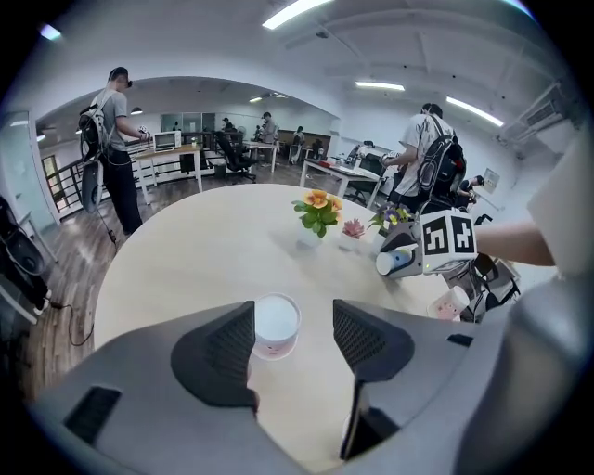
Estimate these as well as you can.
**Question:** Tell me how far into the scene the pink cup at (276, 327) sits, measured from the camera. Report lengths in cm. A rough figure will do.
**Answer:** Somewhere near 12 cm.

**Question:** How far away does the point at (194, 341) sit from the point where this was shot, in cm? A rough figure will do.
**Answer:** It's roughly 4 cm from the lens.

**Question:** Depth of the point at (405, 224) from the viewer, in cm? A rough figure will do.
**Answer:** The depth is 25 cm.

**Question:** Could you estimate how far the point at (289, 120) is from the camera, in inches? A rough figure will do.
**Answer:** That's 171 in.

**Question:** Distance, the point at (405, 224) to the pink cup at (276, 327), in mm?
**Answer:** roughly 304 mm

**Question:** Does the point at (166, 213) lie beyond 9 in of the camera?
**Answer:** Yes.

